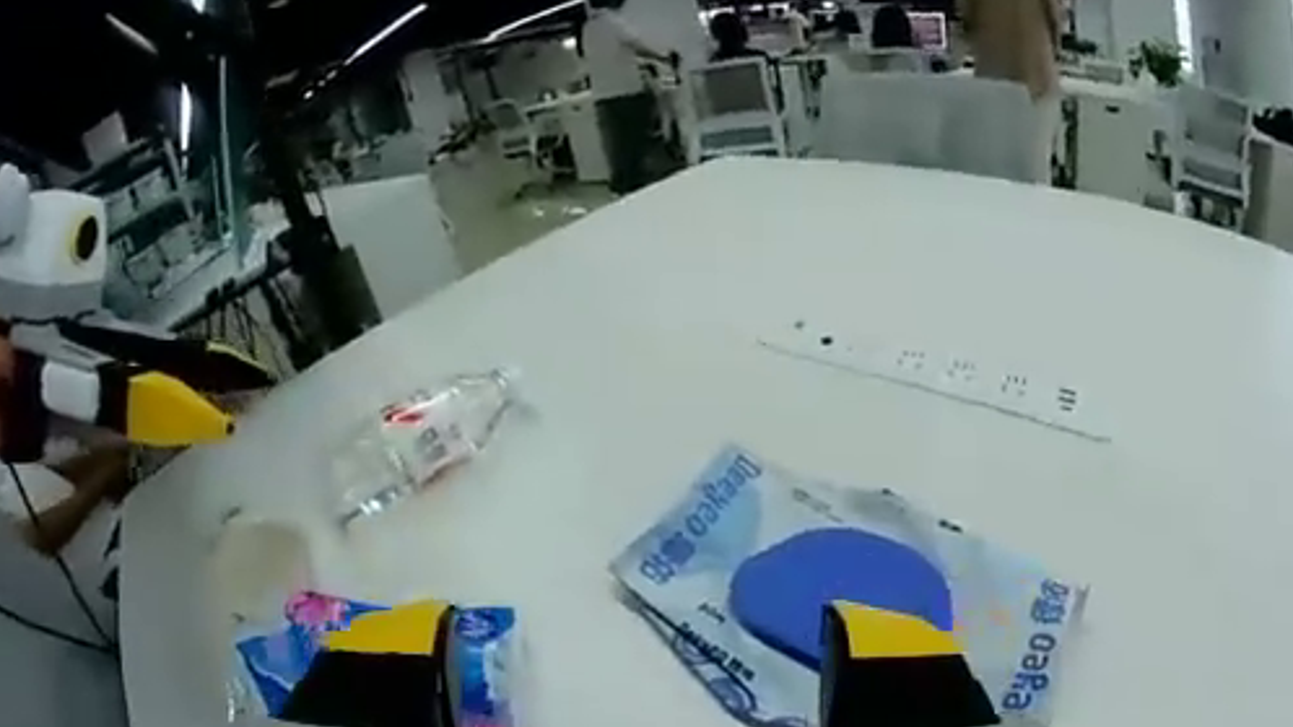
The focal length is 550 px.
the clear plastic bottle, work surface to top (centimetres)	5.4
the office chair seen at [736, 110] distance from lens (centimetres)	259.0
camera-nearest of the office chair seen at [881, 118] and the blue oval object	blue oval object
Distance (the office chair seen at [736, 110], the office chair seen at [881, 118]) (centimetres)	188.4
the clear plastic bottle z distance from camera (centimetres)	34.5
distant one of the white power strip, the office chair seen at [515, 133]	office chair
